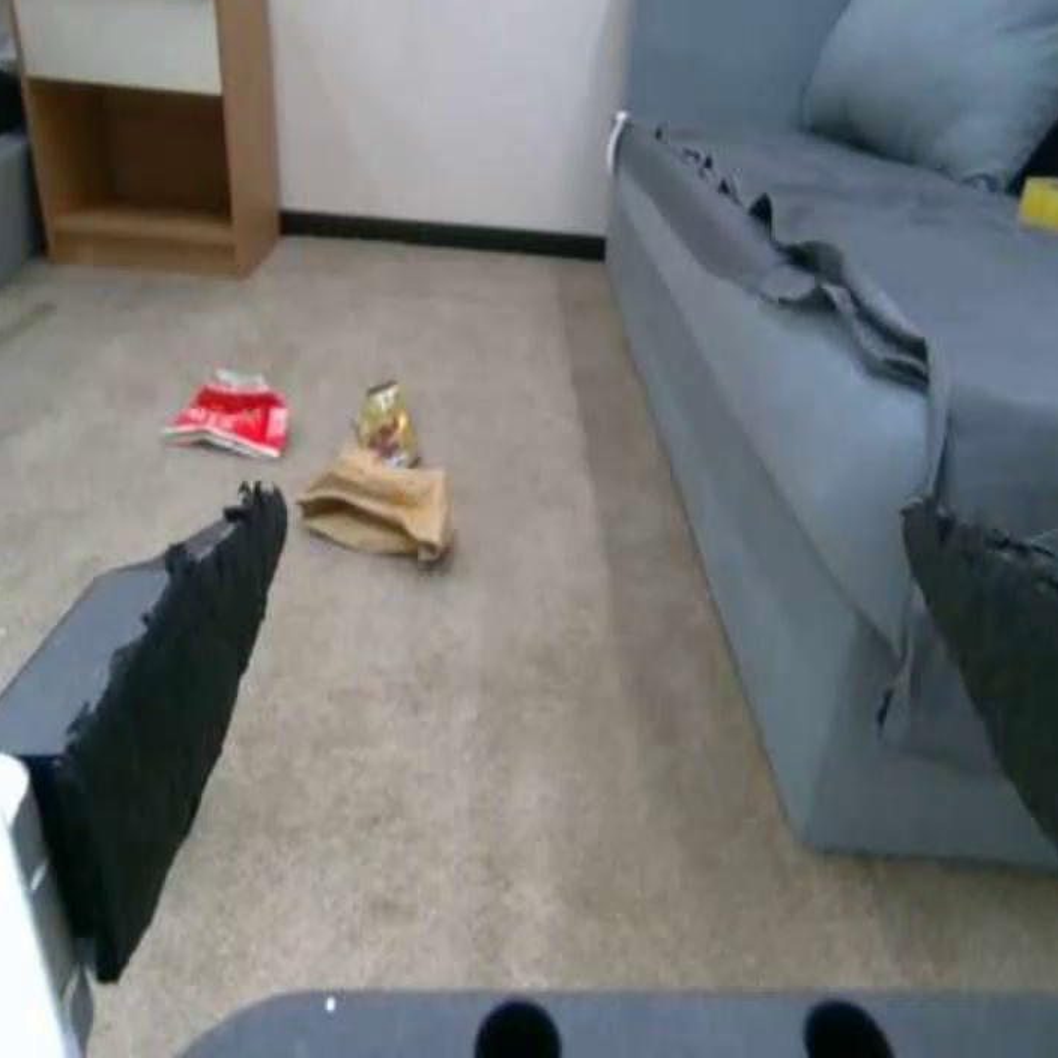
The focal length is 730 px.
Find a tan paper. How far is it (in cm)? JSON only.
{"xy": [373, 507], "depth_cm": 83.3}
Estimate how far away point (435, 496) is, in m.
0.828
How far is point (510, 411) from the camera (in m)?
1.163
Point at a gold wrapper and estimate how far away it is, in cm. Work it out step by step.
Position in the image: (383, 421)
Edge pixels: (356, 436), (411, 421)
Apparent size = √((411 − 356)² + (436 − 421)²) = 57 px
Physical size ≈ 8.0 cm
Depth = focal length × physical size ÷ apparent size = 730 × 8.0 ÷ 57 = 102.5 cm
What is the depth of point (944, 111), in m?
1.075
